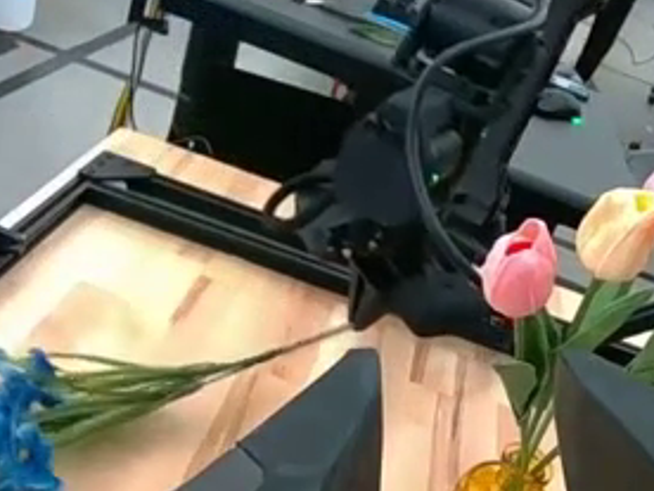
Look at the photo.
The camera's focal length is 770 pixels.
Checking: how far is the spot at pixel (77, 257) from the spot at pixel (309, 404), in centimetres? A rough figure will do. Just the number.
68
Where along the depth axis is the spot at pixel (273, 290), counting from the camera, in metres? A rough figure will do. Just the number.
0.77
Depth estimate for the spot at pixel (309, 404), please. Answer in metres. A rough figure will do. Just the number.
0.09
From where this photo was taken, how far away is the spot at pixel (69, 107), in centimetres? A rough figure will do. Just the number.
294
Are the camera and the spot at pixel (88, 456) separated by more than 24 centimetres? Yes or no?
Yes
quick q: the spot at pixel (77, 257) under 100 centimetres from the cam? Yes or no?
Yes
